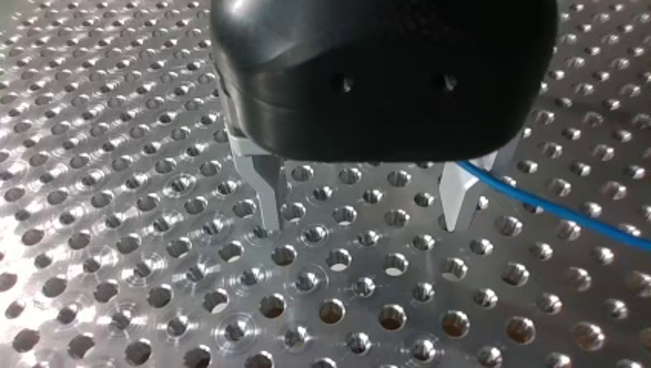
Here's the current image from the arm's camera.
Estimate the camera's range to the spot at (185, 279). 17 cm
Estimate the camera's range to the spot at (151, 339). 16 cm
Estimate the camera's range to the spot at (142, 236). 18 cm
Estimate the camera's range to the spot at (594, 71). 22 cm
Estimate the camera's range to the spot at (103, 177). 20 cm
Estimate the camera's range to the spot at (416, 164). 19 cm
